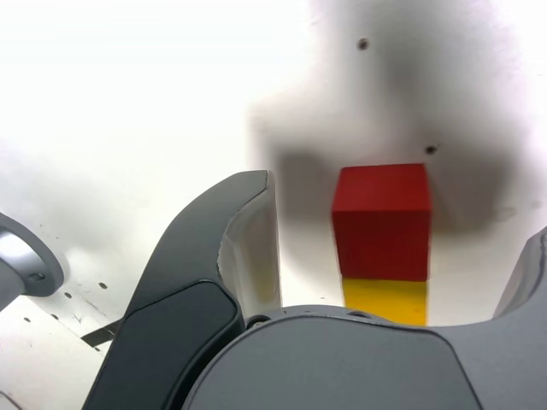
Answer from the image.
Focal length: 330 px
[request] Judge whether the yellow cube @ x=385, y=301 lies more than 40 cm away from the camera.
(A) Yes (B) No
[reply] (B)
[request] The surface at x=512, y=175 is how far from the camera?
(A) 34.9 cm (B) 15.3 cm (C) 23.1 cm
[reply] (B)
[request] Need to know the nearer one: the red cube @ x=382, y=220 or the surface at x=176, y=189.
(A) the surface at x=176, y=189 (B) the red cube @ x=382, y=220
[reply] (B)
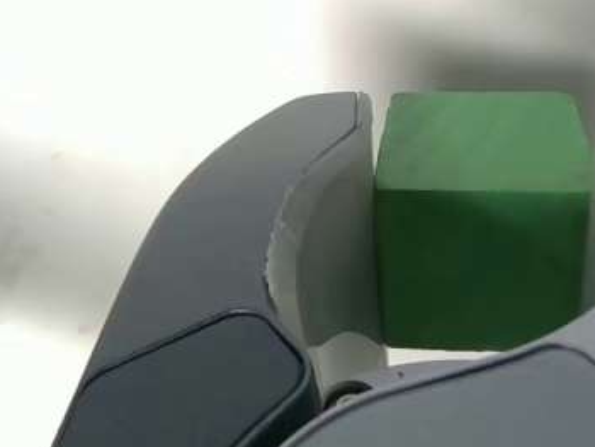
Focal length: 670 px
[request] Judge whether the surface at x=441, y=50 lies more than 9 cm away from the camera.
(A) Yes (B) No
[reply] (A)
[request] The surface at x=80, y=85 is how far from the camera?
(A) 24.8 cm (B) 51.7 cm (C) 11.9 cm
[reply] (A)
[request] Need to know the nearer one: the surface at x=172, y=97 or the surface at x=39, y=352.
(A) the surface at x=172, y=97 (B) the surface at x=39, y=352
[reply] (A)
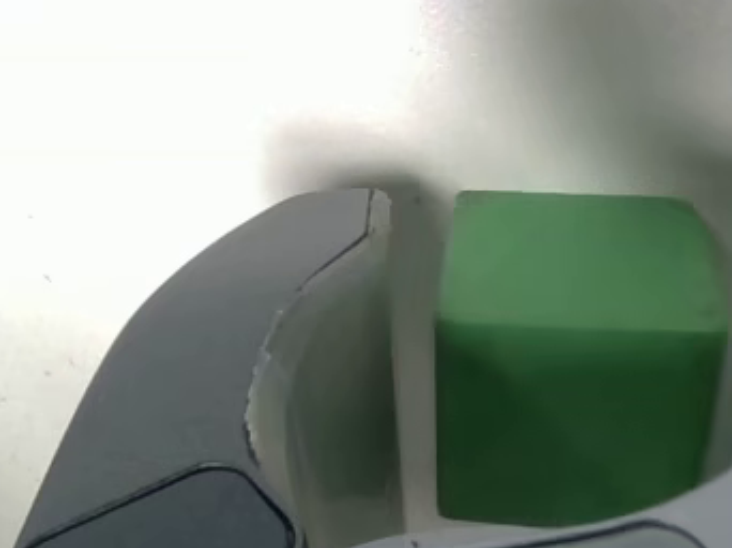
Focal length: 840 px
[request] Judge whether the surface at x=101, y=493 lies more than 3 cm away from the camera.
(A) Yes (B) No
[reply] (A)
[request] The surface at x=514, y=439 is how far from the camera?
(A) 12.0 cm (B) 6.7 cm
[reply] (A)
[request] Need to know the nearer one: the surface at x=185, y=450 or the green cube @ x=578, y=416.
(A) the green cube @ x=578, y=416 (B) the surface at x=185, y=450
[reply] (B)
